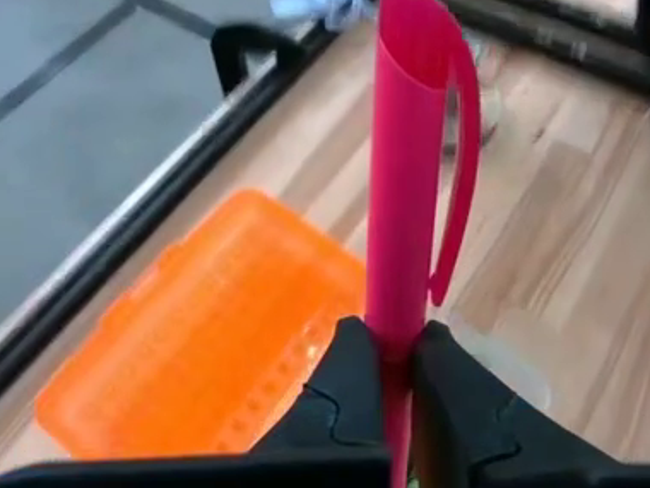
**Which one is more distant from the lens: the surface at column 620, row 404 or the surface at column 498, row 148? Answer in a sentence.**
The farther one is the surface at column 498, row 148.

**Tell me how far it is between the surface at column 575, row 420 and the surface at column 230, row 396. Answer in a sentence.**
They're about 241 millimetres apart.

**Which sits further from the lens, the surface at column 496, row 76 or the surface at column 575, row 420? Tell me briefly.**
Looks like the surface at column 496, row 76.

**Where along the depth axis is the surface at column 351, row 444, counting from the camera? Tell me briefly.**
61 millimetres or so.

